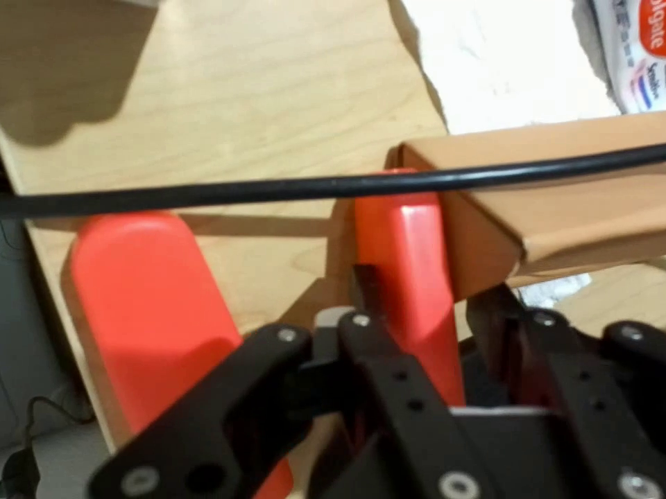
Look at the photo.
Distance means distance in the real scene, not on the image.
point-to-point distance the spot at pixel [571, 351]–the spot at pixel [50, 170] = 14 cm
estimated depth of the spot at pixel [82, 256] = 14 cm
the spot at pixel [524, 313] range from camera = 14 cm
